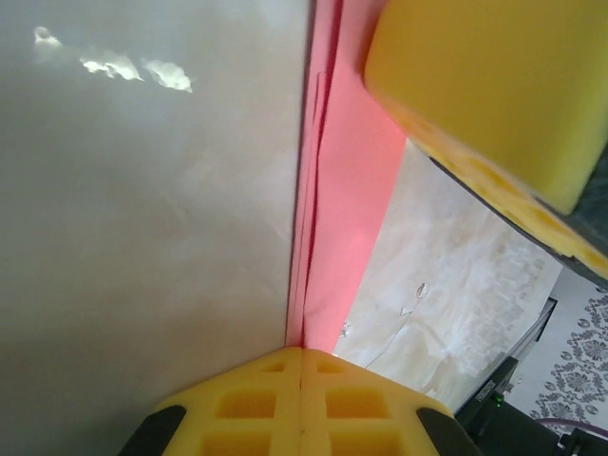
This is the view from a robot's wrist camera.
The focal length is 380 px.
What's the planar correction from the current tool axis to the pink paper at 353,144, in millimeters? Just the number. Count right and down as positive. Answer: [+11, -54]
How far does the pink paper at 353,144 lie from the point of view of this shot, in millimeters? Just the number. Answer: 77
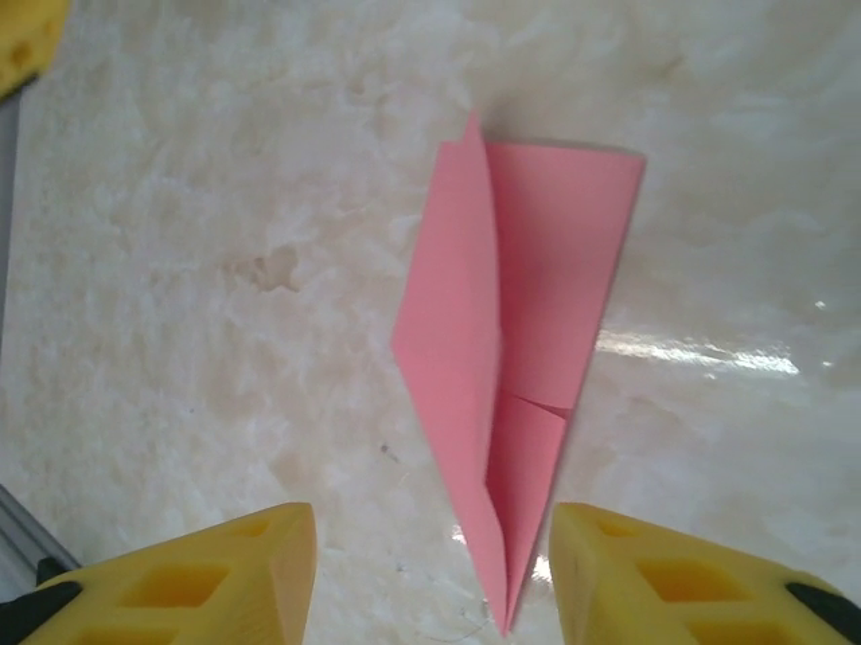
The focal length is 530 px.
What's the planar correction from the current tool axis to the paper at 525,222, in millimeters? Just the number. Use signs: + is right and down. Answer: [+38, -18]
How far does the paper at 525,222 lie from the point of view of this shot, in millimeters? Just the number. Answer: 213
